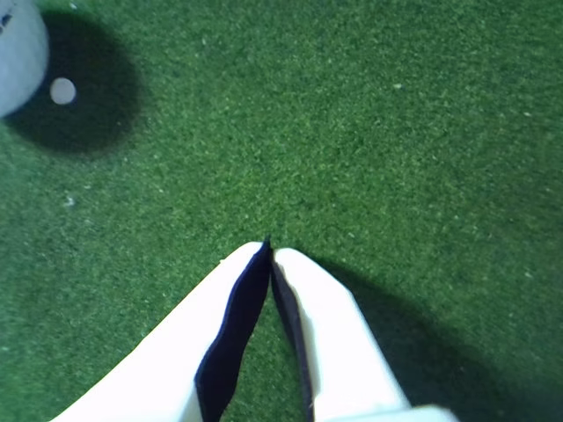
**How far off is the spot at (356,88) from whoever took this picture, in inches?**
4.4 in.

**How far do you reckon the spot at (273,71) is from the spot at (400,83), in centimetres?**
4.6 cm.

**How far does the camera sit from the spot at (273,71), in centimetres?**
11.4 cm.

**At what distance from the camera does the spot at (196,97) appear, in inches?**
4.6 in.

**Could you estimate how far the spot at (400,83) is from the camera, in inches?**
4.3 in.

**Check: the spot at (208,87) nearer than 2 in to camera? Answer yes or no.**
No.

